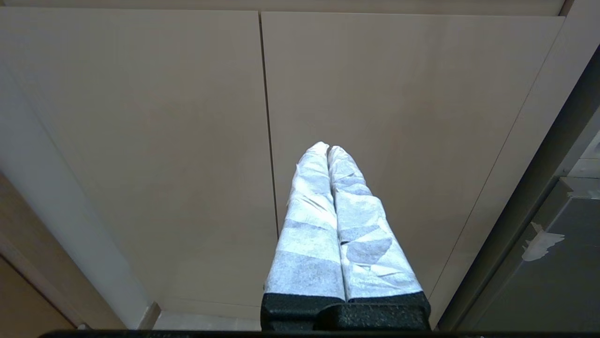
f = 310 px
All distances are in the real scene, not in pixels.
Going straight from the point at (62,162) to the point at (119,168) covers 0.124 m.
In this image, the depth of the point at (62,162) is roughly 0.661 m.
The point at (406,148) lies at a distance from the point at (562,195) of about 0.264 m.
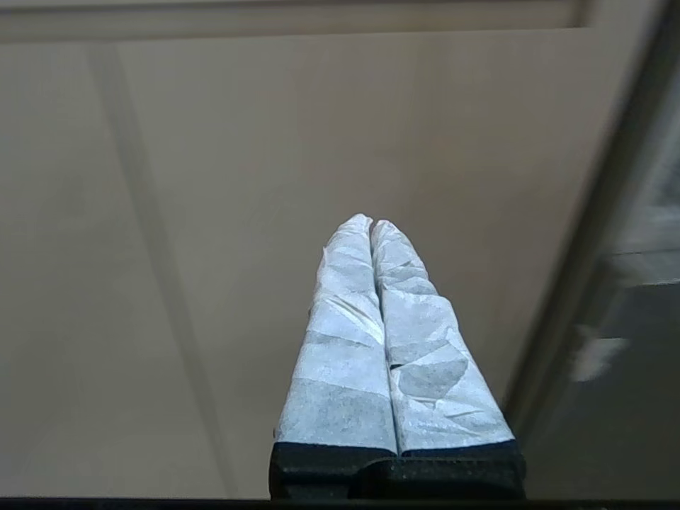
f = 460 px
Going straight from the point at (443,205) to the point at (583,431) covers 0.416 m.
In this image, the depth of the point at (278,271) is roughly 0.532 m.
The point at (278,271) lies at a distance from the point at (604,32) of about 0.385 m.
